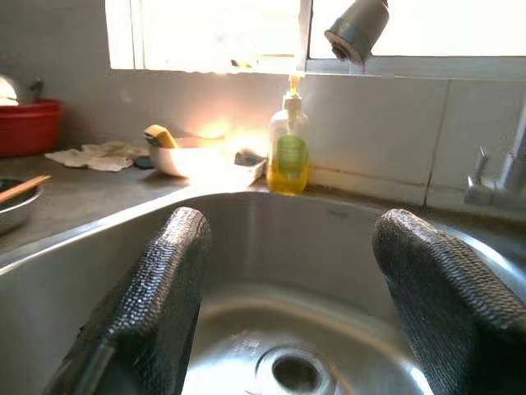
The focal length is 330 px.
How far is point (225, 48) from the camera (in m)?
0.833
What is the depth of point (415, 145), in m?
0.501
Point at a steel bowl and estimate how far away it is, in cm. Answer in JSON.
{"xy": [15, 210], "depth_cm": 35.1}
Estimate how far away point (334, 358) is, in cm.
48.4
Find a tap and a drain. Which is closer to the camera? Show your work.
Tap: pixel (499, 192), depth ≈ 36.8 cm
Drain: pixel (294, 372), depth ≈ 46.5 cm
Depths: 36.8 < 46.5
Closer: tap
